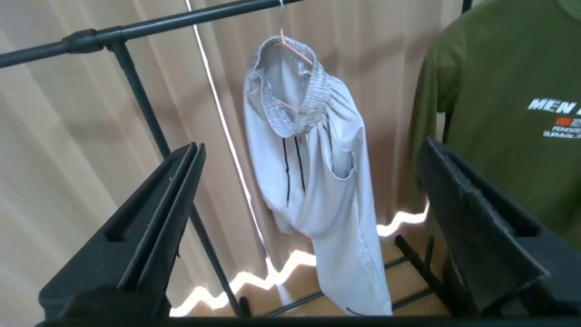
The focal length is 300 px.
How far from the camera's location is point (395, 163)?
1.15 meters

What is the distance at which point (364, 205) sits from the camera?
52.7cm

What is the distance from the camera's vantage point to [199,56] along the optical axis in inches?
28.54

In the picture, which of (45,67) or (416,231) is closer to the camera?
(45,67)

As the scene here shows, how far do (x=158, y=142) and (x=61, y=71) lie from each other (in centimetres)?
29.9

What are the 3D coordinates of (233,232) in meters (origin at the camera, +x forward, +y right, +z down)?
(1.087, -0.202, 0.256)

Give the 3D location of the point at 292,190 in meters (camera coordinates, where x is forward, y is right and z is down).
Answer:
(0.609, 0.009, 0.055)

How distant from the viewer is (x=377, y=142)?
1056 millimetres

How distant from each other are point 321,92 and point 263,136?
16.9 centimetres

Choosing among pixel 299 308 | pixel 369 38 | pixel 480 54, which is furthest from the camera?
pixel 299 308

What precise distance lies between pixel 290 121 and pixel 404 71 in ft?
2.00

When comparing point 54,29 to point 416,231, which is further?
point 416,231

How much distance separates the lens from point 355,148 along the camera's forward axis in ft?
1.49

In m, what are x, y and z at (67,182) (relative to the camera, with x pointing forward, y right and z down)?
(0.789, -0.599, 0.050)

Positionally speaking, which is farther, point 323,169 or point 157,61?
point 157,61

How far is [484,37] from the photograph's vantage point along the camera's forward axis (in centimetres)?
40.5

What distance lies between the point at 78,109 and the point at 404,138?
3.336 ft

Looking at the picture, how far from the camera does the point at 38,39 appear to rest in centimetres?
61.2

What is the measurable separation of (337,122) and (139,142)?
58.4 centimetres

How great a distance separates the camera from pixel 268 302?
1209 mm

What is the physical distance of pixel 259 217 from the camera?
1.10m

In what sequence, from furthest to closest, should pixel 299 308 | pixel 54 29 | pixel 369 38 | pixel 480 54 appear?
1. pixel 299 308
2. pixel 369 38
3. pixel 54 29
4. pixel 480 54

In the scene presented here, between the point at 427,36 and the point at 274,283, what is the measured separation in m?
1.09
